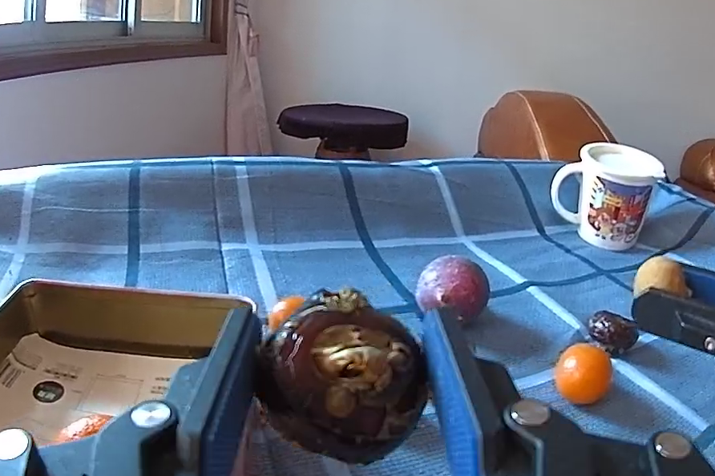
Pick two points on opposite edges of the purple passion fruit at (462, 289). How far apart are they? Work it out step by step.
Actual size ≈ 5.1 cm
Edge pixels: (419, 276), (488, 298)
Size in the image = √((488 - 419)² + (298 - 276)²) = 72 px
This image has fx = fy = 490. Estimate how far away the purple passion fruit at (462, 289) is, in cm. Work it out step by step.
Distance from the camera = focal length · actual size / size in the image = 490 · 5.1 / 72 = 34.7 cm
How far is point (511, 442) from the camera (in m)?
0.074
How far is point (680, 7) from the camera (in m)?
2.084
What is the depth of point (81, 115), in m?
1.446
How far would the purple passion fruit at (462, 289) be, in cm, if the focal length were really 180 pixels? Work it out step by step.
Distance from the camera = focal length · actual size / size in the image = 180 · 5.1 / 72 = 12.7 cm
